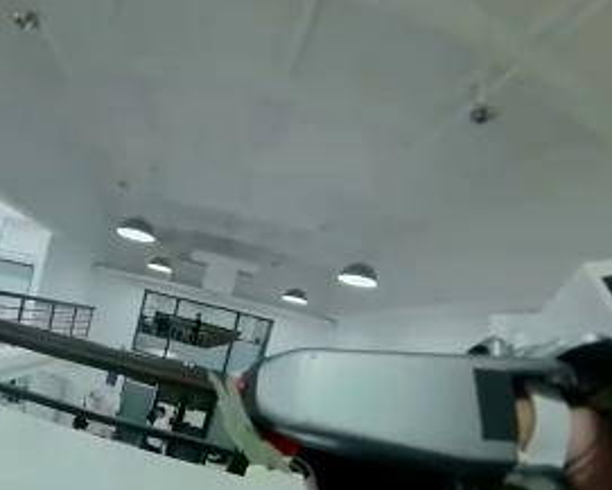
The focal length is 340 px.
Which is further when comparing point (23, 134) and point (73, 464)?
point (23, 134)

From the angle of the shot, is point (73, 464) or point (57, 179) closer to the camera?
point (73, 464)

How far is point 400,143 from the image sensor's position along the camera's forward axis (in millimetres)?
4413

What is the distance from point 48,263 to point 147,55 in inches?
160.69

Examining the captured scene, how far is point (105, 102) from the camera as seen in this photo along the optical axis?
12.625ft

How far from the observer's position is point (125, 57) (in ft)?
10.746

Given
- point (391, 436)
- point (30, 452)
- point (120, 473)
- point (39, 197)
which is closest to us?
point (391, 436)

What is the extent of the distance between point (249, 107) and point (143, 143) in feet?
5.463

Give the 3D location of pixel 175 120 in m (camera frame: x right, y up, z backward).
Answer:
(-1.520, 1.657, -4.280)

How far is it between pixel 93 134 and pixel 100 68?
133.7 centimetres

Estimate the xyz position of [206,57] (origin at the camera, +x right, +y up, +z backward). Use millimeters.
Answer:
(-836, 1944, -3438)

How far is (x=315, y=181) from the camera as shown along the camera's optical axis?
5283 millimetres

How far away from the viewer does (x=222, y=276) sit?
723.2 centimetres

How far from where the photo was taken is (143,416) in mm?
7305

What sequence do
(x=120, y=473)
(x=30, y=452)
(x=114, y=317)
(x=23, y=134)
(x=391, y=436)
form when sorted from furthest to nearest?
(x=114, y=317), (x=23, y=134), (x=120, y=473), (x=30, y=452), (x=391, y=436)

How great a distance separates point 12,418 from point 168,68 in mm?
3838

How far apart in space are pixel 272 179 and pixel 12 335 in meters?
4.731

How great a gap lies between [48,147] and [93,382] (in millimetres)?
6024

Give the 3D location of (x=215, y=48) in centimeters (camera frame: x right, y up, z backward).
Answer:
(-71.6, 197.0, -334.6)

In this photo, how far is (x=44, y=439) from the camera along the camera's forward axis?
1.878 ft

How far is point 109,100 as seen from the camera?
382.7cm

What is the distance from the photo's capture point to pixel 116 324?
691.8cm

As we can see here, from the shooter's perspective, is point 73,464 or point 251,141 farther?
point 251,141
